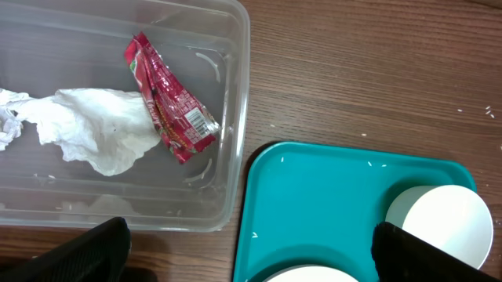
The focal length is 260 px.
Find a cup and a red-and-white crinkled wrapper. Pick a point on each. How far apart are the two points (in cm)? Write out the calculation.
Cup: pixel (440, 212), depth ≈ 32.4 cm
Red-and-white crinkled wrapper: pixel (187, 128), depth ≈ 27.9 cm
Difference in the image plane ≈ 33.1 cm
Depth difference = 32.4 - 27.9 = 4.5 cm
Straight-line distance = √(difference in the image plane² + depth difference²) = √(33.1² + 4.5²) = 33.4 cm
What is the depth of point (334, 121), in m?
0.320
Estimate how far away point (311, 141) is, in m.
0.317
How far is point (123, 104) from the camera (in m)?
0.257
